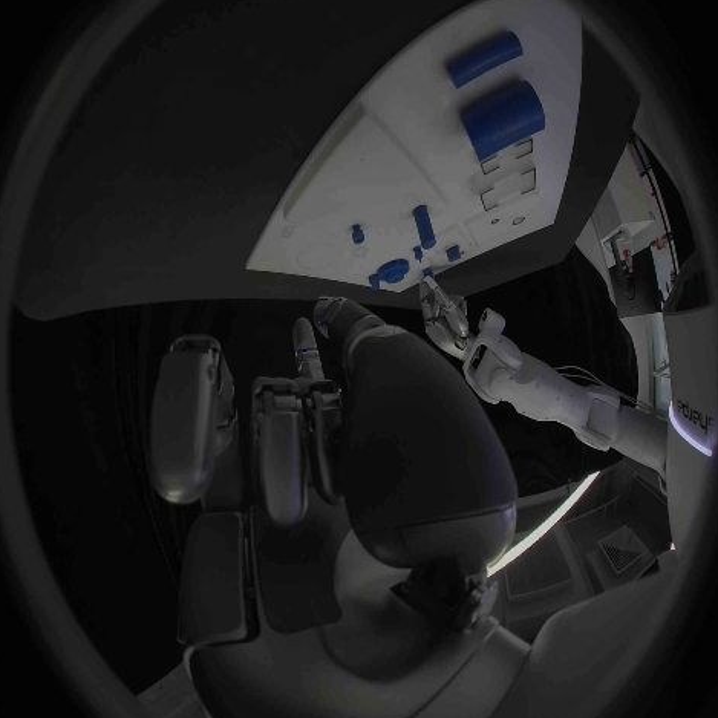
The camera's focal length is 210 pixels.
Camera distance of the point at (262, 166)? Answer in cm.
about 13.0 centimeters
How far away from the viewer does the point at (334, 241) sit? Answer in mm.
about 251 millimeters
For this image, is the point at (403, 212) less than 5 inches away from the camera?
no
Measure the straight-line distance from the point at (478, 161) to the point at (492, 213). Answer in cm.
about 10.8 centimeters
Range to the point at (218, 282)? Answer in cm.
about 25.7 centimeters
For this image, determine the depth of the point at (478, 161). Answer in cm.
about 15.2 centimeters
